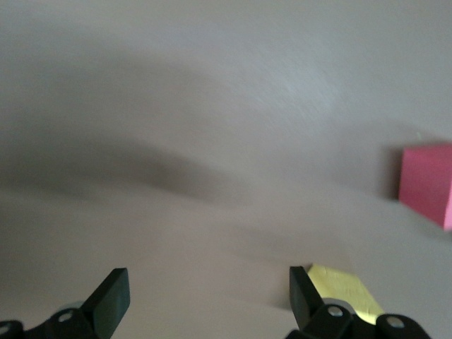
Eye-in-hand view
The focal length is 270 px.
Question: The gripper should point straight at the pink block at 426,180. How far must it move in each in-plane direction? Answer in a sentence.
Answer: For a straight-on approach to the pink block at 426,180, shift the end effector 196 mm to the right and 40 mm up.

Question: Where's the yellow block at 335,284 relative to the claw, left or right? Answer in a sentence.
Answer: The yellow block at 335,284 lies to the gripper's right.

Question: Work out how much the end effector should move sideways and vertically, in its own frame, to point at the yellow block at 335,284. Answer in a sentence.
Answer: The in-plane displacement from the gripper axis to the yellow block at 335,284 amounts to 128 mm to the right and 77 mm down.

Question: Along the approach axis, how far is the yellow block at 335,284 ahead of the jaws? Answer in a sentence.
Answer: The approach depth from the fingertips to the yellow block at 335,284 is about 119 mm.

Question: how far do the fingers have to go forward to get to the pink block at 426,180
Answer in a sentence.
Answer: The axial distance from the jaws to the pink block at 426,180 is 90 mm.

